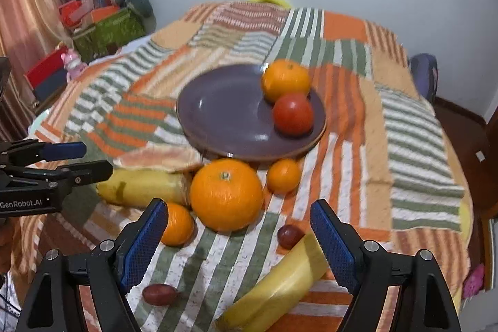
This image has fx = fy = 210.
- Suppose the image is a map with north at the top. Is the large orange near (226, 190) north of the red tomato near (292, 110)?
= no
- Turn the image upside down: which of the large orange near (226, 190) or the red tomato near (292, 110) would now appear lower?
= the red tomato
